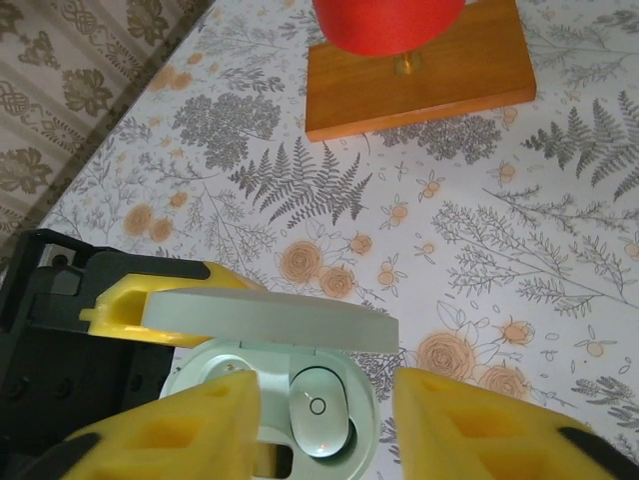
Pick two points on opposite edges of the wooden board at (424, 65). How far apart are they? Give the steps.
Physical span ≈ 20.9 cm
Edge pixels: (308, 88), (525, 46)
Span in the image = sqrt((525 - 308)^2 + (88 - 46)^2) = 221 px
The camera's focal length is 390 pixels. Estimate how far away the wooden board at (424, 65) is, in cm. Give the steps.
Depth = focal length * physical span / span in the image = 390 * 20.9 / 221 = 36.9 cm
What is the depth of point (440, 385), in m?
0.080
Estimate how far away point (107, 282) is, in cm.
11.9
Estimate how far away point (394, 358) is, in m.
0.300
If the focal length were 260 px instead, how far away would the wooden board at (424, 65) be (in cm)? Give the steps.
Depth = focal length * physical span / span in the image = 260 * 20.9 / 221 = 24.6 cm
